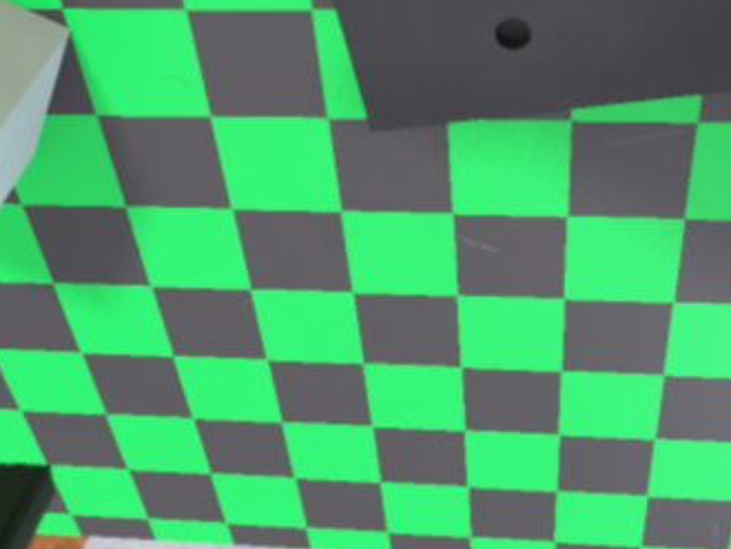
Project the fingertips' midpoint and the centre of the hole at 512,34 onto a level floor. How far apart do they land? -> About 29 millimeters
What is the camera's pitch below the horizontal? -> About 46 deg
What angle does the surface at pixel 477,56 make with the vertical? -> About 90 deg
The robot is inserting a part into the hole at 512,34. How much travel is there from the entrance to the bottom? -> About 6 millimeters
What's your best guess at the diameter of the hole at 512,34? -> About 9 millimeters
